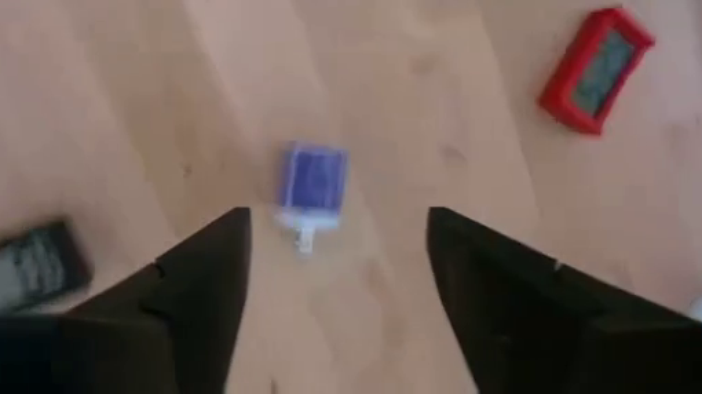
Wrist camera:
Query: Set the gripper width for the purple clip: how wide is it? (in cm) Round it. Answer in a sentence.
Result: It's about 3 centimetres across.
Query: Could you work out the distance between the purple clip at column 311, row 185 and the red block at column 598, row 72? (in cm) Round it. Tell me briefly.
Result: Straight line: 18 centimetres.
Query: From this vantage point, how far off is the purple clip? (in cm) Round it. Tell me briefly.
Result: 22 centimetres or so.
